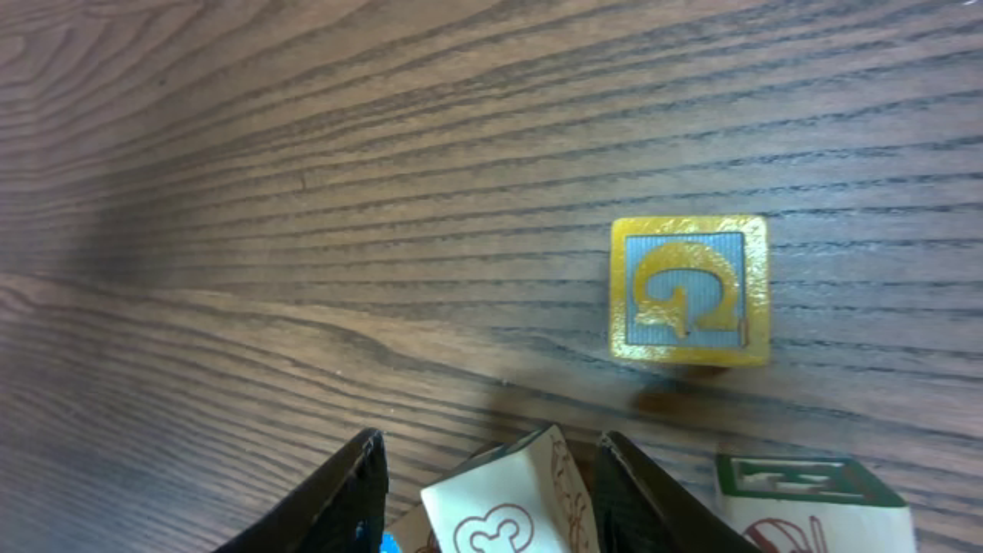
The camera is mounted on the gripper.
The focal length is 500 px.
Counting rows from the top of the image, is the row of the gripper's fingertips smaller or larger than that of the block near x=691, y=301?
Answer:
larger
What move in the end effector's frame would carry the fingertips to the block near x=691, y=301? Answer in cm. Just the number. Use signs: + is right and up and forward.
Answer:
(+4.0, +2.6, +1.5)
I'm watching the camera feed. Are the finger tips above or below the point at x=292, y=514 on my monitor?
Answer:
above
